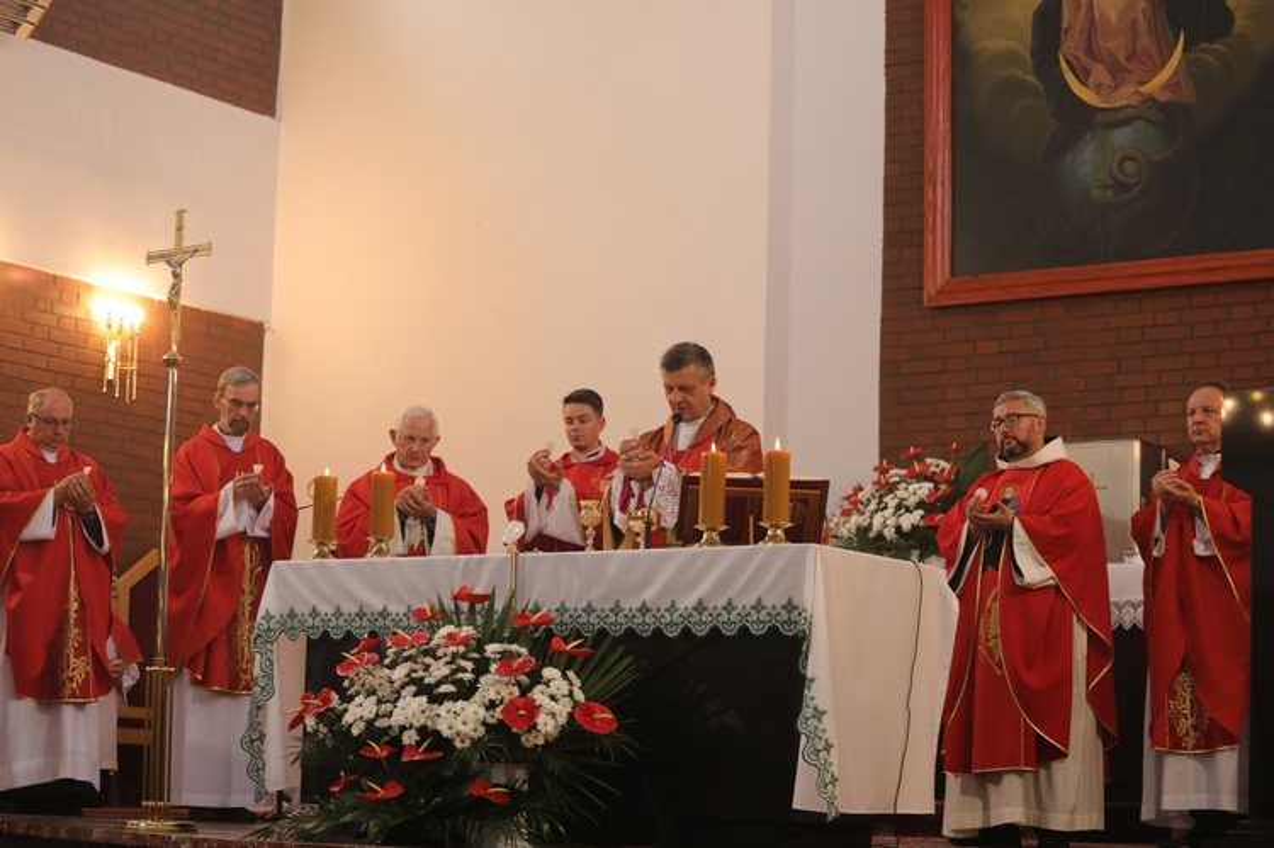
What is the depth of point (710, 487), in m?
6.406
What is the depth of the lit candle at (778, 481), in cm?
626.2
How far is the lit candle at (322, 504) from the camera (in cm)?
739.5
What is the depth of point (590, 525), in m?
7.430
